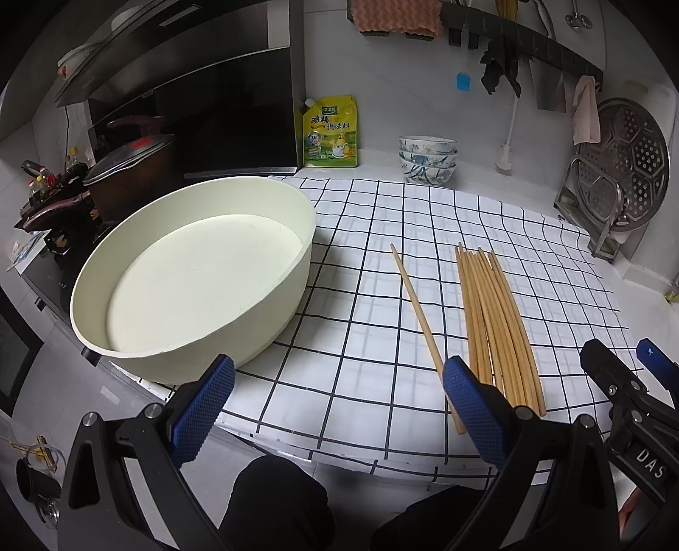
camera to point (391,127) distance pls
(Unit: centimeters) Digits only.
49.9
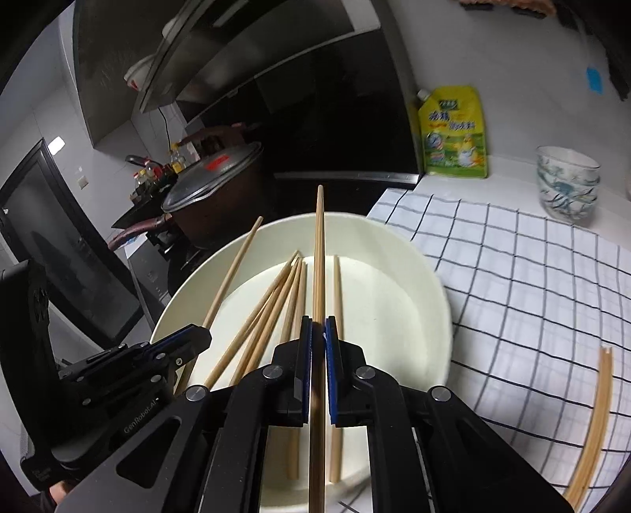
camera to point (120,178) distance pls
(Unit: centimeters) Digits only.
138.1
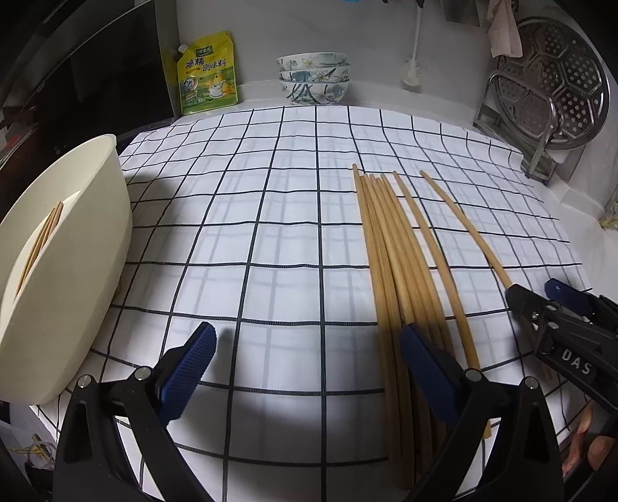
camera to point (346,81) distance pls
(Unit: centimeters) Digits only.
29.2
